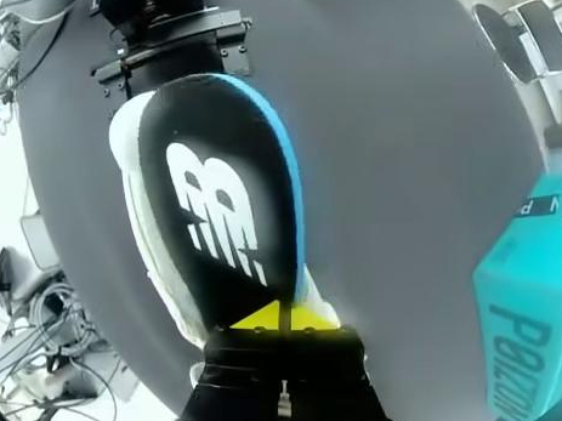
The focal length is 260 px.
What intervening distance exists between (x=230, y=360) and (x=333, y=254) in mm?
169

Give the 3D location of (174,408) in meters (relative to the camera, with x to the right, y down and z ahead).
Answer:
(-0.124, 0.226, 0.210)

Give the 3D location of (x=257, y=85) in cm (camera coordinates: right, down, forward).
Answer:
(-2.2, -11.5, 21.7)

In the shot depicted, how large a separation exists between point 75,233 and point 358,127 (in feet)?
0.984

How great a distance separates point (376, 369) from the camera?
0.238m

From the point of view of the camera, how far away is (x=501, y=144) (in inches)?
10.23

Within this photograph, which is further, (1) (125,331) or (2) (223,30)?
(1) (125,331)

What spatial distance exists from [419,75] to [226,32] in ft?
0.726

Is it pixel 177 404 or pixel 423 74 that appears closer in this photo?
pixel 177 404

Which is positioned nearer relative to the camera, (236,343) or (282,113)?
(236,343)

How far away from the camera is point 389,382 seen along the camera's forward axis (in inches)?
9.48

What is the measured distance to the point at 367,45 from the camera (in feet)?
0.754

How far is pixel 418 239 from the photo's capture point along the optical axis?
24.0 cm

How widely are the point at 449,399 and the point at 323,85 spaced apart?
19.19 inches

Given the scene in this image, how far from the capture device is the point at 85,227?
0.647 feet

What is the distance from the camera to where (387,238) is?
0.235 m

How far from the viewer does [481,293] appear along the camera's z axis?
0.792 feet

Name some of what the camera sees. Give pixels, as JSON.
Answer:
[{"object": "black insole", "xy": [226, 206]}]
